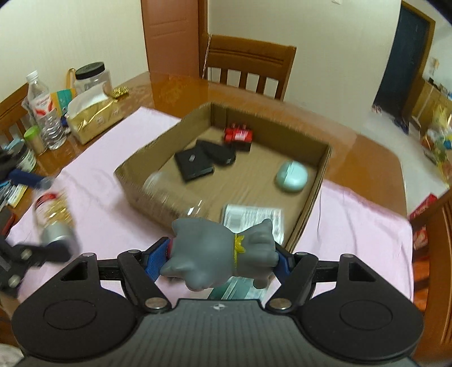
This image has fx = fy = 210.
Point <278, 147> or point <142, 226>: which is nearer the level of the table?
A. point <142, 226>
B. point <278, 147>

A

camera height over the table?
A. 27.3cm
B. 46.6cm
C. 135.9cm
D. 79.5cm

A

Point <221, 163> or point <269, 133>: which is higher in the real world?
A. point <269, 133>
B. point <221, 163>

A

